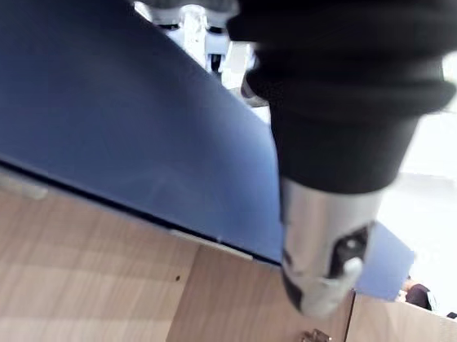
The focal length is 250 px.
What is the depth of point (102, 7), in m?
0.061
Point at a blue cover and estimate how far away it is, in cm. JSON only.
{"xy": [68, 93], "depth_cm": 6.0}
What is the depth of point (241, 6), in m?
0.050
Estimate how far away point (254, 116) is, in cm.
9.5
